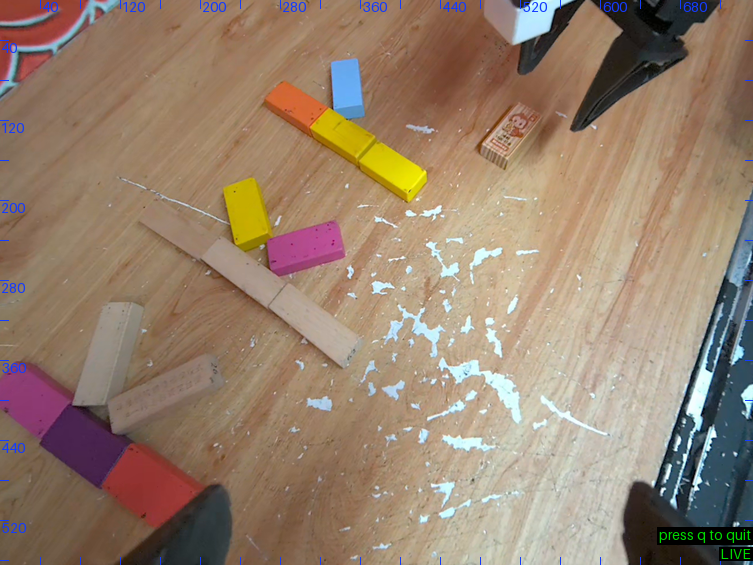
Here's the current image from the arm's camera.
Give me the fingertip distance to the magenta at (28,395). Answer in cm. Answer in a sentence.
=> The magenta at (28,395) sits 35.4 centimetres from the gripper's fingertips.
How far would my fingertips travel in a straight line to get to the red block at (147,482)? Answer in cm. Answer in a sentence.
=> From the end effector fingertips to the red block at (147,482) it is 26.4 centimetres.
